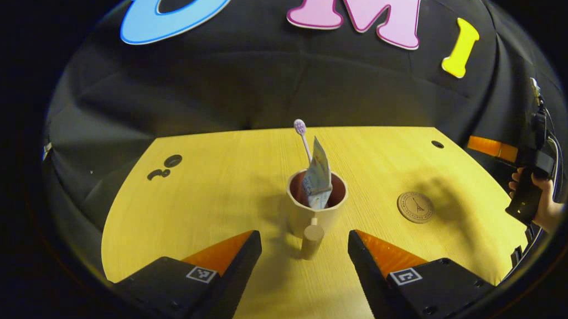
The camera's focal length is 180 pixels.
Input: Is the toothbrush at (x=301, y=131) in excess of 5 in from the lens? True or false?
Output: True
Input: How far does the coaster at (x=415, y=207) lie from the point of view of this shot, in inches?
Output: 10.7 in
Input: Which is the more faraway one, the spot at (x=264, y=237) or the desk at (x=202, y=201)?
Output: The desk at (x=202, y=201)
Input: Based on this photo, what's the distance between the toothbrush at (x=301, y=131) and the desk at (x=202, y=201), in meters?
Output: 0.236 m
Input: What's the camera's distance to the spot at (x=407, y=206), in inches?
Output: 11.0 in
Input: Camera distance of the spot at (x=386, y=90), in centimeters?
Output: 39.2 cm
